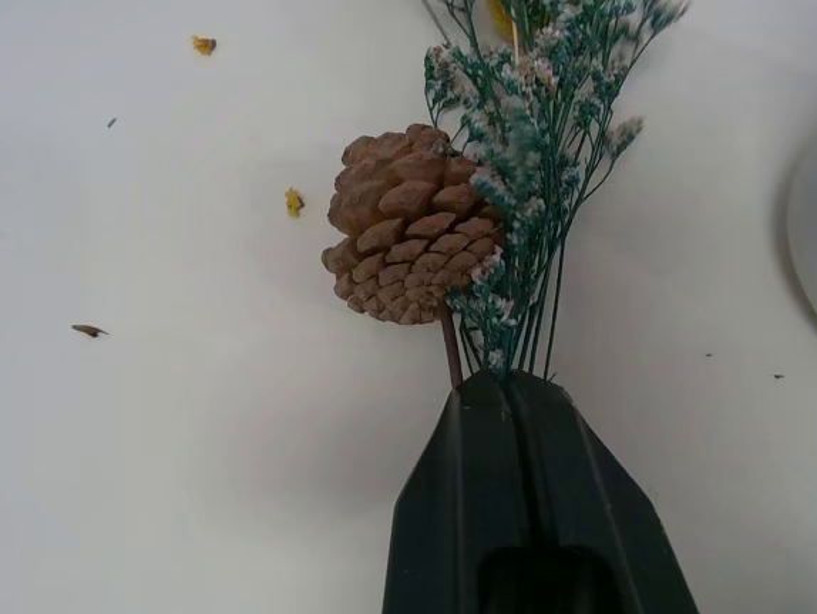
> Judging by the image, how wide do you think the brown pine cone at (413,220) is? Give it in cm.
3.4 cm
